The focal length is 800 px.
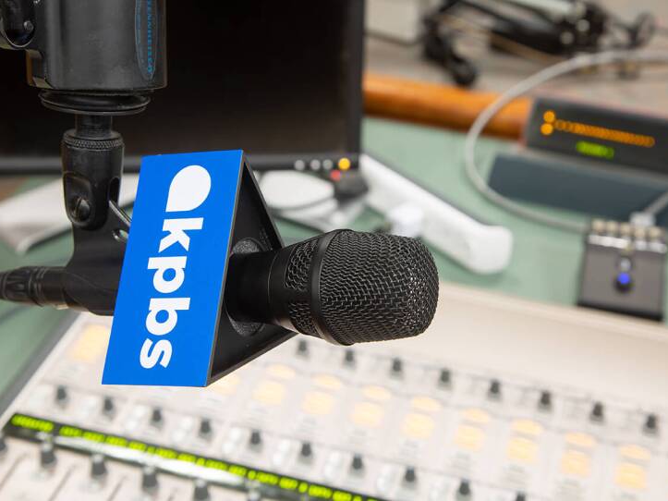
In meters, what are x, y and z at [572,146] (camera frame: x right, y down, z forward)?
(0.30, -0.13, 1.01)

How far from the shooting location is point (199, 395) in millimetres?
692

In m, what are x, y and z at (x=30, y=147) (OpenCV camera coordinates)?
(-0.33, -0.11, 0.88)

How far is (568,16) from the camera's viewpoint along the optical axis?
1.21m

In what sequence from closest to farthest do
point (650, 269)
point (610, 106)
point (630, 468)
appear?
point (630, 468) < point (650, 269) < point (610, 106)

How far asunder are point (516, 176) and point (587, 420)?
425 millimetres

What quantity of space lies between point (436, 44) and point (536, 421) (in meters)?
0.74

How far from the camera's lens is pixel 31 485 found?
61 centimetres

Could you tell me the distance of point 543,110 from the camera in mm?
1017

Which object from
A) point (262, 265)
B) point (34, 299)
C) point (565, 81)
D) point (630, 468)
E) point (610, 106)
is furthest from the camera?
point (565, 81)

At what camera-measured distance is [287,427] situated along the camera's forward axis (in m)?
0.66

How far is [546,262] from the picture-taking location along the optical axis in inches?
36.3

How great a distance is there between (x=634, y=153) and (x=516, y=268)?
23 centimetres

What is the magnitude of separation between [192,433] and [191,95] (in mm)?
388

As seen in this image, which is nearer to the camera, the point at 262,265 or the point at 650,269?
the point at 262,265

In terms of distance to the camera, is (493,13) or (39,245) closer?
(39,245)

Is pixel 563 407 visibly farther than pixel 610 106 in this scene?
No

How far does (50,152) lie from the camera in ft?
2.91

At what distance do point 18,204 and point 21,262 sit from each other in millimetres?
98

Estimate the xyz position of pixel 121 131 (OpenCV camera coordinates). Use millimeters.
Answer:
(-230, -128, 872)

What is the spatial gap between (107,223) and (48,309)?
1.40 feet

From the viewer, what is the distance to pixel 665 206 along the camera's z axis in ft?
3.16

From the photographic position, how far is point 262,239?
0.42m
